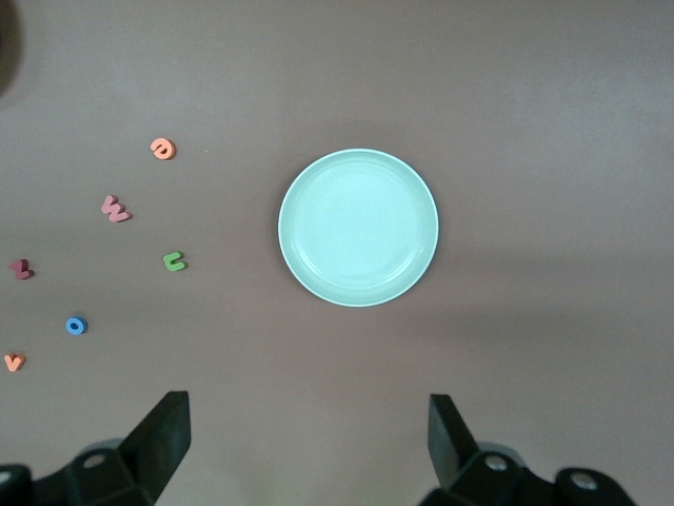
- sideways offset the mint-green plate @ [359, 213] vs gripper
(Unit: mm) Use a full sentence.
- To be in line with the mint-green plate @ [359, 213], the fingertips should slide 40 mm right.
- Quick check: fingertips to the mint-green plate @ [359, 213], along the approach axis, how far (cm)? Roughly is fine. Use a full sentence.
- Looking down the gripper's axis, the fingertips are behind the mint-green plate @ [359, 213] by 37 cm.
